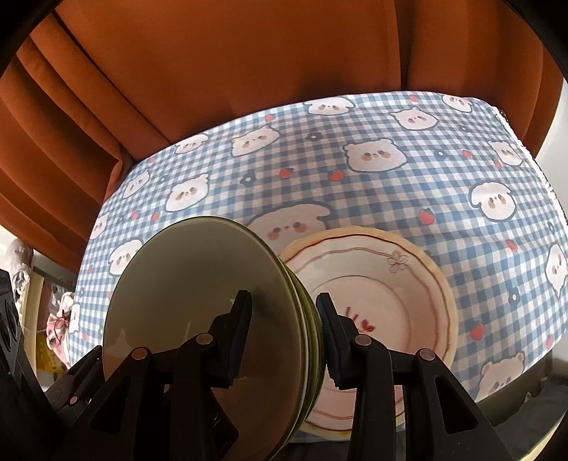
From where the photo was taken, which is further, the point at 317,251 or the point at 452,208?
the point at 452,208

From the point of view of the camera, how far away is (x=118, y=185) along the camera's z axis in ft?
1.59

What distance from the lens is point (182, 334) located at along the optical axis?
4.90 inches

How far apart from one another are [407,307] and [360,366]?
139mm

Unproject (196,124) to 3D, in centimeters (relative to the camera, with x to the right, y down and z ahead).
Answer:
(-21.1, -29.1, 44.9)

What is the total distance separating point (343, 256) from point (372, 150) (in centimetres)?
21.5

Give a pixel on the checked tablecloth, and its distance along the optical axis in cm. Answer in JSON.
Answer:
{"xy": [391, 192], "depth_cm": 26.7}

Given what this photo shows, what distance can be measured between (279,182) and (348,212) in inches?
4.53

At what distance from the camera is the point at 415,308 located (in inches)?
6.51

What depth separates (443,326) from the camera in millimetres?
140

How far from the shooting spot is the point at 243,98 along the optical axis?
0.40 metres

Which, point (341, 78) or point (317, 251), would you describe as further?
point (341, 78)

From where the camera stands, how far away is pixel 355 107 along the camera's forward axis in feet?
1.24

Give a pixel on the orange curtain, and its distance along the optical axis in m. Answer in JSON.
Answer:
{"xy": [231, 71], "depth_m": 0.336}

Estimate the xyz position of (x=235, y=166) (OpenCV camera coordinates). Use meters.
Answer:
(-0.084, -0.137, 0.368)

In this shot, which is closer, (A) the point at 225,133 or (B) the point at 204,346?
(B) the point at 204,346

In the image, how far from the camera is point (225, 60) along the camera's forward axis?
30.8 cm

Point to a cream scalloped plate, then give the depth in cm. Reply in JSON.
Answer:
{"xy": [442, 282], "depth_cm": 15.7}

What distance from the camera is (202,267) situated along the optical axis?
113 mm

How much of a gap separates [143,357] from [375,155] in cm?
36.2
